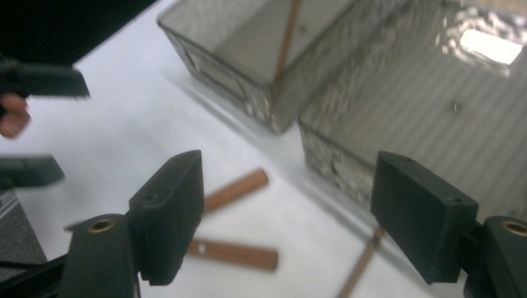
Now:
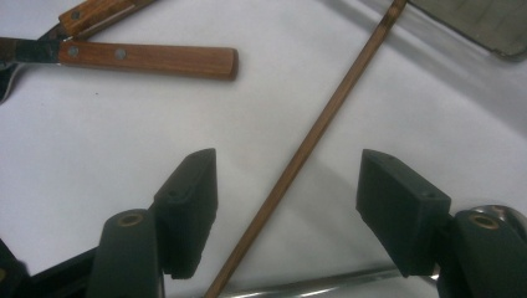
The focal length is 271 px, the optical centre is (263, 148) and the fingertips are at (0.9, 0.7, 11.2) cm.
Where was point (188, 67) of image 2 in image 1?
[245, 262]
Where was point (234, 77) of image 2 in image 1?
[275, 268]
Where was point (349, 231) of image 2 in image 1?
out of view
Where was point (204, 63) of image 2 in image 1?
[256, 260]
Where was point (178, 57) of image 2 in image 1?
[239, 254]
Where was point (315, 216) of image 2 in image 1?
out of view
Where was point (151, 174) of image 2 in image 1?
out of view
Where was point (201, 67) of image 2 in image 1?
[254, 263]
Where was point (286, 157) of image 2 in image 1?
out of view
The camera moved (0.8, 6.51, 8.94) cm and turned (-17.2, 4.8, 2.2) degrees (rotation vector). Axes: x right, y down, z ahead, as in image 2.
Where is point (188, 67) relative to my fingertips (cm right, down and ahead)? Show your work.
Match in image 1: (245, 262)
Lens distortion: small
Corrected for the turn = (245, 262) rotated by (17.2, -4.8, -2.2) degrees = (227, 176)
Parallax in y = 176 - 67 = 109 px
Pixels from centre = 176 - 148 = 28 px
Depth = (focal length × move down - pixels from centre × move ahead) / parallax = (271 × 6.51 - 28 × 8.94) / 109 = (1764.21 - 250.32) / 109 = 1513.89 / 109 = 13.9 cm
Right of the camera = (x - centre x) × depth / focal length = (188 - 263) × 13.9 / 271 = -3.8 cm
Down from the camera = (y - centre y) × depth / focal length = (67 - 148) × 13.9 / 271 = -4.2 cm
From the fingertips = (right, down, depth) - fingertips = (-3.8, -4.2, 13.9) - (0.9, 0.7, 11.2) = (-4.7, -4.9, 2.7) cm
Between the fingers? no
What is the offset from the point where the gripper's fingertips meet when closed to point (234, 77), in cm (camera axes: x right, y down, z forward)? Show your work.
Match in image 1: (275, 268)
Lens distortion: small
Corrected for the turn = (275, 268) rotated by (17.2, -4.8, -2.2) degrees = (255, 180)
Parallax in y = 180 - 77 = 103 px
Pixels from centre = 180 - 148 = 32 px
Depth = (focal length × move down - pixels from centre × move ahead) / parallax = (271 × 6.51 - 32 × 8.94) / 103 = (1764.21 - 286.08) / 103 = 1478.13 / 103 = 14.4 cm
Right of the camera = (x - centre x) × depth / focal length = (234 - 263) × 14.4 / 271 = -1.5 cm
Down from the camera = (y - centre y) × depth / focal length = (77 - 148) × 14.4 / 271 = -3.8 cm
From the fingertips = (right, down, depth) - fingertips = (-1.5, -3.8, 14.4) - (0.9, 0.7, 11.2) = (-2.4, -4.5, 3.2) cm
Between the fingers? no
